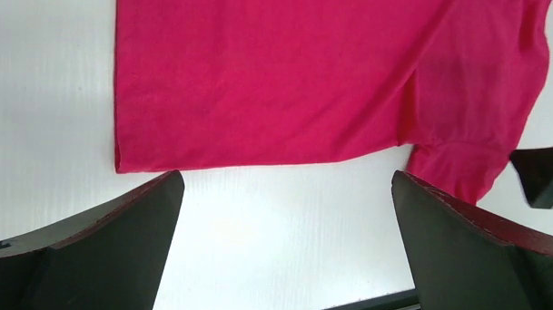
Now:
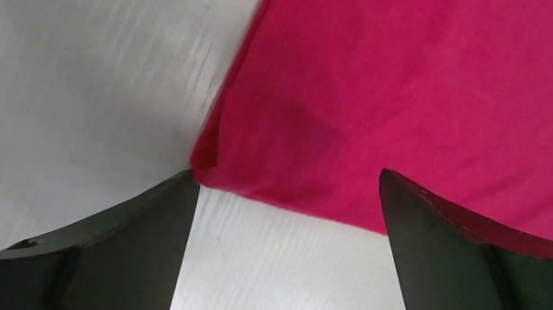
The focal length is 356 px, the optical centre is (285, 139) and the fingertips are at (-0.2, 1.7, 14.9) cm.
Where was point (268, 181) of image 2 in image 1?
[159, 160]
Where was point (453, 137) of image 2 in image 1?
[269, 95]
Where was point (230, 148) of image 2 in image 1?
[127, 150]
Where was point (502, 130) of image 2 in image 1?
[304, 78]
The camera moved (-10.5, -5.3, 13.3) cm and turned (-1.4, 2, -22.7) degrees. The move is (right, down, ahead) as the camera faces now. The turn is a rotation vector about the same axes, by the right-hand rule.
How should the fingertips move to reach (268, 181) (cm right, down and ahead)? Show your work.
In image 1: (159, 160)
Lens distortion: small
Corrected for the turn = (159, 160) rotated by (1.4, -2, 22.7) degrees = (148, 98)
Shift in x = 148 - 268 = -120 px
Pixels from centre = 148 - 285 = -137 px
Depth = (focal length * move right - pixels from centre * move ahead) / shift = (356 * (-10.5) - (-137) * 13.3) / (-120) = (-3738 - (-1822.1)) / (-120) = -1915.9 / (-120) = 16.0 cm
Right of the camera = (x - centre x) * depth / focal length = (268 - 285) * 16.0 / 356 = -0.8 cm
Down from the camera = (y - centre y) * depth / focal length = (181 - 139) * 16.0 / 356 = 1.9 cm
From the fingertips = (right, down, depth) - fingertips = (-0.8, 1.9, 16.0) - (-0.2, 1.7, 14.9) = (-0.6, 0.2, 1.1) cm
Between the fingers? maybe
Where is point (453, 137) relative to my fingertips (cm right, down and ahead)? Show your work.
In image 1: (269, 95)
Lens distortion: small
Corrected for the turn = (269, 95) rotated by (1.4, -2, 22.7) degrees = (277, 81)
Shift in x = 277 - 453 = -176 px
Pixels from centre = 277 - 285 = -8 px
Depth = (focal length * move right - pixels from centre * move ahead) / shift = (356 * (-10.5) - (-8) * 13.3) / (-176) = (-3738 - (-106.4)) / (-176) = -3631.6 / (-176) = 20.6 cm
Right of the camera: about 9.9 cm
Down from the camera: about -0.2 cm
From the fingertips = (right, down, depth) - fingertips = (9.9, -0.2, 20.6) - (-0.2, 1.7, 14.9) = (10.1, -1.9, 5.7) cm
Between the fingers? no
